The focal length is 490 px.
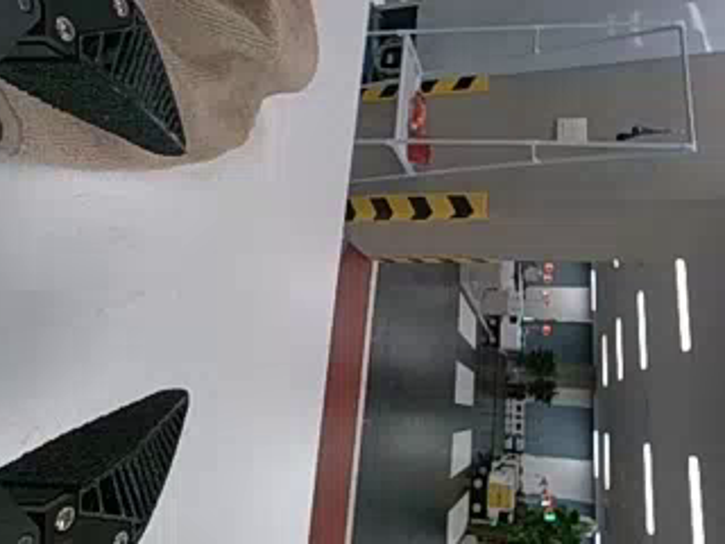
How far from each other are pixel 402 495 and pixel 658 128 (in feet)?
10.63

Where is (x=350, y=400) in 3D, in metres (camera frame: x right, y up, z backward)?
(-0.069, -0.743, -2.864)

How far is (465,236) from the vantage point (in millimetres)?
2531

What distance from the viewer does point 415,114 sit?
216.7cm

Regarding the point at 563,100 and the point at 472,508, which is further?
the point at 472,508

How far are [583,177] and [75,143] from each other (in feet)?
6.99

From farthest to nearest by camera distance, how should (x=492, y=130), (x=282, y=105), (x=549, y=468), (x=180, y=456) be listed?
1. (x=549, y=468)
2. (x=492, y=130)
3. (x=282, y=105)
4. (x=180, y=456)

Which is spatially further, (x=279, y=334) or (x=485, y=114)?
(x=485, y=114)

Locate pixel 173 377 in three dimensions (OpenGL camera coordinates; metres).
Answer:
(-0.121, -0.067, -0.319)

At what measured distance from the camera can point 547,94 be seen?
2.21m

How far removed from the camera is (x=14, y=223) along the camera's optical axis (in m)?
0.22

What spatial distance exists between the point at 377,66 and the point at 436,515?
15.064 ft

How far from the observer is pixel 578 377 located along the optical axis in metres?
12.54

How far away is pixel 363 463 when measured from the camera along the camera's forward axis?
3106mm

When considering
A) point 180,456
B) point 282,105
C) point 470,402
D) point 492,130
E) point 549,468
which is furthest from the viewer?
point 549,468

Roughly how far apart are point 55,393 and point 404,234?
2.38 m

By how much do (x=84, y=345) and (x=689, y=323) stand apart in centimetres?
658.5

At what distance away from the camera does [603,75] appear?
2.13 metres

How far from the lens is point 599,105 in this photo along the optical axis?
6.927 ft

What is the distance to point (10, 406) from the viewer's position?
0.22 meters

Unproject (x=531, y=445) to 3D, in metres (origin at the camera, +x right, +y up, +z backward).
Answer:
(4.351, -4.460, -12.487)

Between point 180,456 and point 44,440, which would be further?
point 180,456

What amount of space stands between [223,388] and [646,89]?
2315 mm
